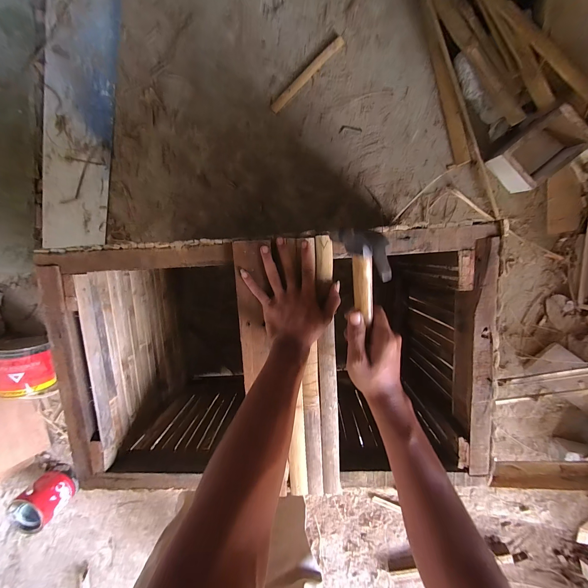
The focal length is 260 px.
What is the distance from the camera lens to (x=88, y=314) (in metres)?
0.48

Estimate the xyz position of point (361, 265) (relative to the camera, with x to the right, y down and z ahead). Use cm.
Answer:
(7.6, -3.2, 29.6)

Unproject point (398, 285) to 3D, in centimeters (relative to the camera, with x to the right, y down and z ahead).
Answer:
(31.4, -2.6, 78.9)

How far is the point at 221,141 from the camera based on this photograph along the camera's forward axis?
2.674 ft

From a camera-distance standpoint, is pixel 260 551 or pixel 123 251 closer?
pixel 260 551

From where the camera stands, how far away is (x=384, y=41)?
2.428 ft

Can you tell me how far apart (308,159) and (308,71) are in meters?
0.25

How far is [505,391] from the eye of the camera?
2.812ft

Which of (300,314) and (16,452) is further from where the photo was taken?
(16,452)

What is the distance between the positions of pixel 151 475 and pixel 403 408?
0.51m

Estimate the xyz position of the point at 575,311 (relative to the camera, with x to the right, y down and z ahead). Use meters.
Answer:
(0.851, 0.052, 0.794)

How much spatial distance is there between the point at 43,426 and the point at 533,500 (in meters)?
1.83

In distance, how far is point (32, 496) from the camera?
0.99 metres

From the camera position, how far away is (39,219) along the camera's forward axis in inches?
34.80

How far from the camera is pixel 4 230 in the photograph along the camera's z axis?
2.775ft

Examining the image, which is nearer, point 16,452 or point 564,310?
point 564,310

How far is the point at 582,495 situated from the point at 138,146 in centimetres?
185.6

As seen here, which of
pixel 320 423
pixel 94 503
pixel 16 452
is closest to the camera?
pixel 320 423

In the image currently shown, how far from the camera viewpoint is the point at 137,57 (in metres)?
0.78

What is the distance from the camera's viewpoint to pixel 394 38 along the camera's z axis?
736 mm

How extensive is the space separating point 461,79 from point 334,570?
179.2cm

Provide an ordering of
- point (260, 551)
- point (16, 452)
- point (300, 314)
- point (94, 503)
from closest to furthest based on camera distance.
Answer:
point (260, 551) < point (300, 314) < point (16, 452) < point (94, 503)

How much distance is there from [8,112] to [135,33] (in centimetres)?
44.4
